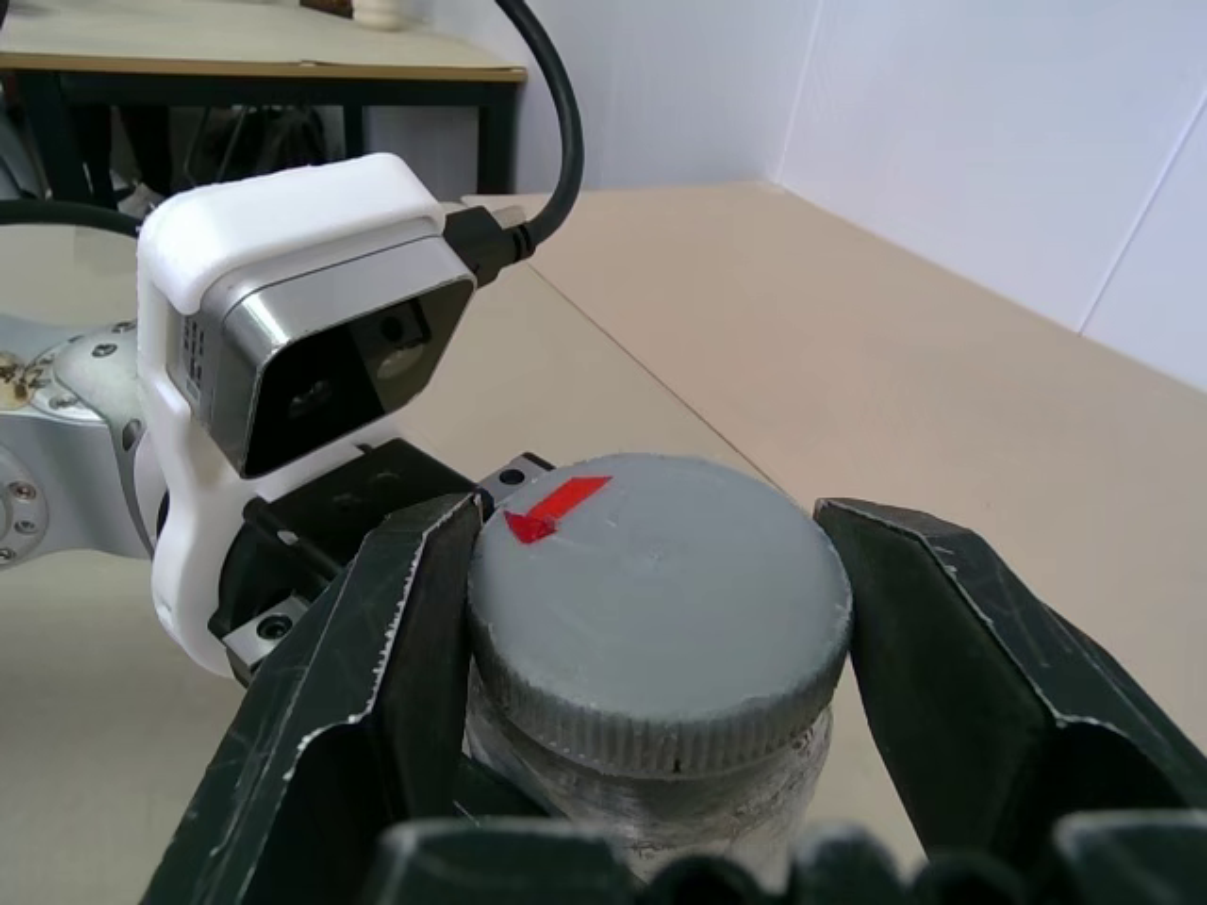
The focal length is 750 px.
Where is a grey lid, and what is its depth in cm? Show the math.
Location: (653, 604)
Opposite edges: (470, 615), (849, 615)
Apparent size = 849 − 470 = 379 px
Real size ≈ 4.4 cm
Depth = focal length × real size / apparent size = 750 × 4.4 / 379 = 8.7 cm
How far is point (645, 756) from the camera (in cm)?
7.8
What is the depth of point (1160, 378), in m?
0.568
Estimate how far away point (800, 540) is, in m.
0.096
